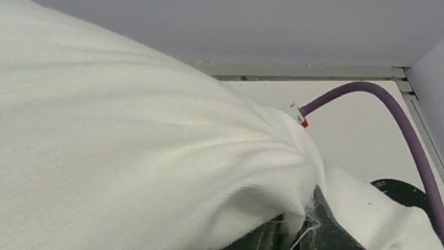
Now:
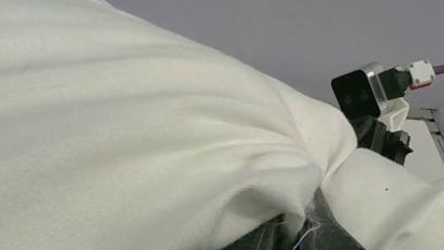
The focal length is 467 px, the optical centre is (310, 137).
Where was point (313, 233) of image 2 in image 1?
on the gripper
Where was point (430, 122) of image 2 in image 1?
[402, 81]
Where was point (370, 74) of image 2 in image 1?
moved
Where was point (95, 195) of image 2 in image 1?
moved
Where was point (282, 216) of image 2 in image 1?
on the gripper
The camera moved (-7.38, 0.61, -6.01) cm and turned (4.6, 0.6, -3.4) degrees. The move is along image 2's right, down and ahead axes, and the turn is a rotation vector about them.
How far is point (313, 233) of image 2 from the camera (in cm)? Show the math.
Same point in image 1: it moves with the camera, so can't triangulate
Depth by eye ≈ 9.8 cm
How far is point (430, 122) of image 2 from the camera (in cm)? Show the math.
Same point in image 1: (402, 81)
Lens distortion: small
With the camera's turn undone = (402, 81) rotated by (-4.6, -0.6, 3.4) degrees = (398, 124)
Disparity in x = 398 − 430 = -32 px
Pixels from centre = 398 − 310 = 88 px
Depth = (focal length × move right − pixels from centre × move ahead) / disparity = (467 × (-7.38) − 88 × (-6.01)) / (-32) = (-3446.46 − (-528.88)) / (-32) = -2917.58 / (-32) = 91.2 cm
